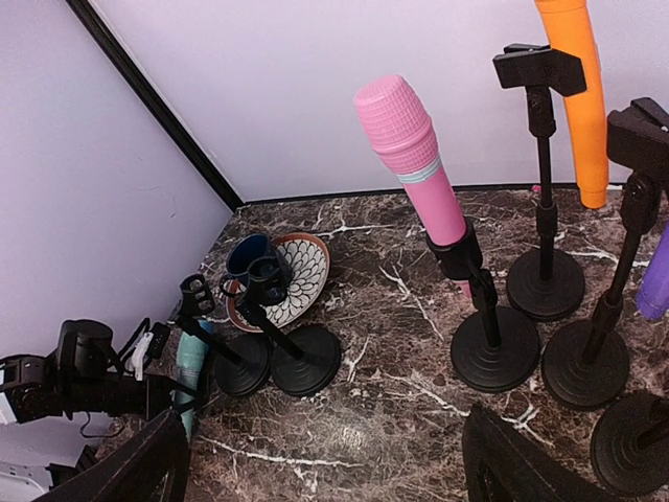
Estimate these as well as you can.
Does the stand at (545, 281) lie closer than 980 mm to the tips of the claw?
=> Yep
